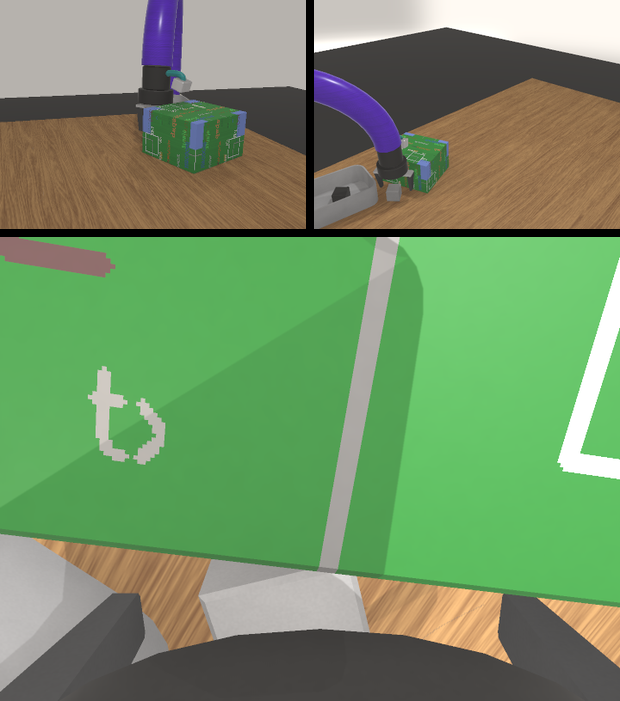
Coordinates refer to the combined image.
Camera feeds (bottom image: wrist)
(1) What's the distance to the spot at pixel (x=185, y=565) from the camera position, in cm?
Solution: 13.5 cm
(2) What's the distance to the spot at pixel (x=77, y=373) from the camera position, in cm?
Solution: 2.8 cm
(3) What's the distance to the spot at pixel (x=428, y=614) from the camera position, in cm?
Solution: 14.3 cm
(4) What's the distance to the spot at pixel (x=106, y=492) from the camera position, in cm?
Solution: 3.0 cm
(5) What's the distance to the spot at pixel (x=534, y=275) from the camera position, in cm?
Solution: 2.8 cm
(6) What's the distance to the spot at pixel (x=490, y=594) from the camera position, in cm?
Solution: 14.2 cm
